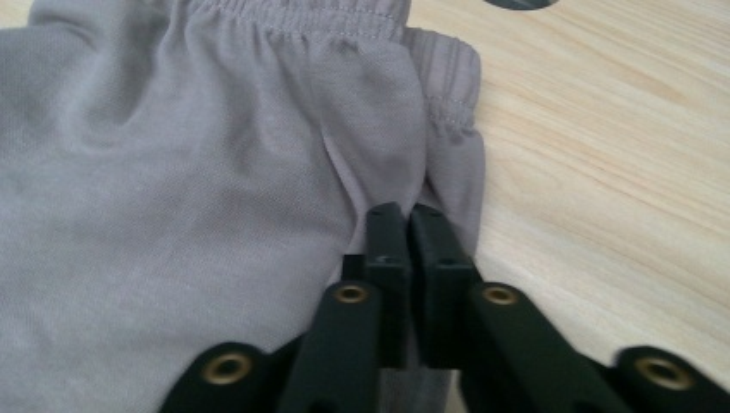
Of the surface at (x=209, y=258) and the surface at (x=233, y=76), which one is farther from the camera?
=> the surface at (x=233, y=76)
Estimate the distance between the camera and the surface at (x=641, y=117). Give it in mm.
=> 136 millimeters
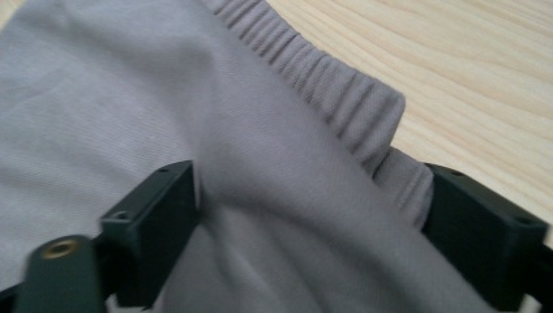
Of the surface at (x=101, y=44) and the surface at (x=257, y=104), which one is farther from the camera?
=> the surface at (x=101, y=44)
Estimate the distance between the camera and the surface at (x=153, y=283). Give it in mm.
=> 69 millimeters
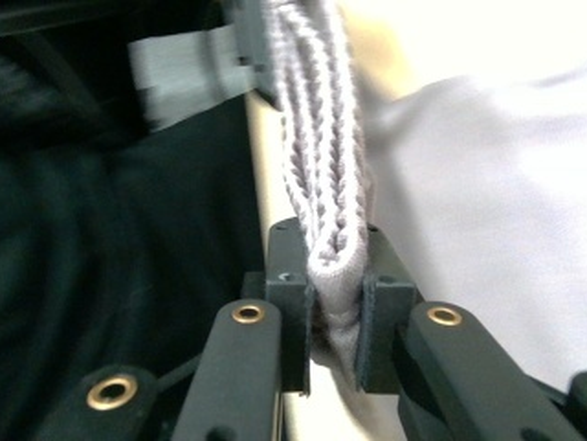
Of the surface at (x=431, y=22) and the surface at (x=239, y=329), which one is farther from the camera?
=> the surface at (x=431, y=22)
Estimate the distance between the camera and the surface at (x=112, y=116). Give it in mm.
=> 443 millimeters
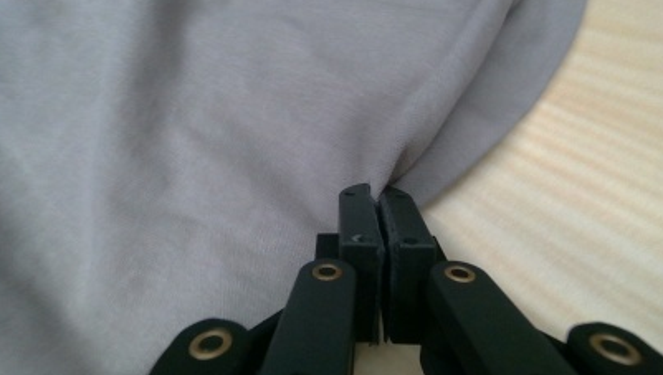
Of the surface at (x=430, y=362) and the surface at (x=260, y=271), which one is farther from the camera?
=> the surface at (x=260, y=271)
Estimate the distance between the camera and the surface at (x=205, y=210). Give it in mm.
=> 107 millimeters
